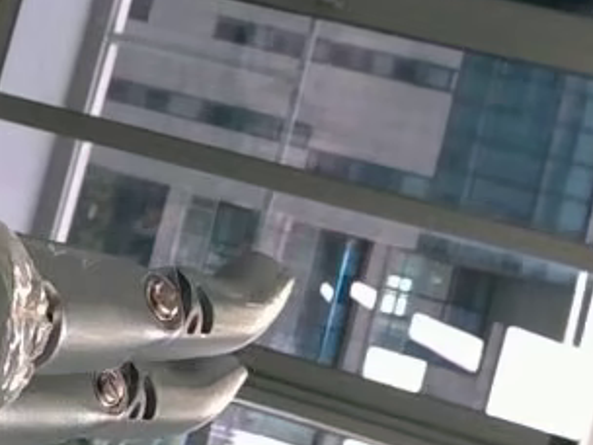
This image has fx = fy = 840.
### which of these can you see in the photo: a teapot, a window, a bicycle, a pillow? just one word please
window

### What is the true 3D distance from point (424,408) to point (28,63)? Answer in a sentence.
I'd say 4.8 ft.

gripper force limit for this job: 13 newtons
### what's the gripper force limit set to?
13 newtons

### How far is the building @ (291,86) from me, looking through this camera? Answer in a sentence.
The depth is 7.9 ft.

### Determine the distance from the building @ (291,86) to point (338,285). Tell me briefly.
1.9 ft or so.

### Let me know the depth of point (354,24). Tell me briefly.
7.8 ft, roughly.

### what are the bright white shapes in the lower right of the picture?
they look like reflections of lights on the window glass.

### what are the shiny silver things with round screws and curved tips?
they look like the metal fingers of the robot's gripper.

